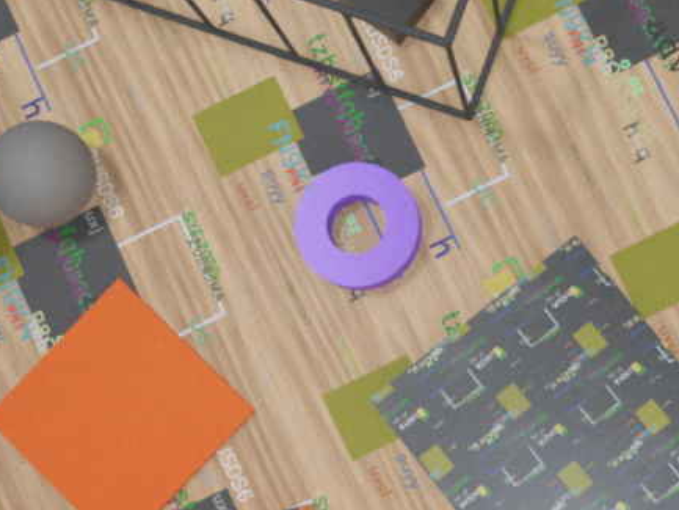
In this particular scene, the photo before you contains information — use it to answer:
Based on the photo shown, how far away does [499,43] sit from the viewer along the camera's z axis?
751 mm

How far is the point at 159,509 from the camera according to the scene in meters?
0.746

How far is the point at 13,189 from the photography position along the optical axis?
2.397ft

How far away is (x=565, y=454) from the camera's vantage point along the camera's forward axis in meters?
0.710

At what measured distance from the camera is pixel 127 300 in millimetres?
764
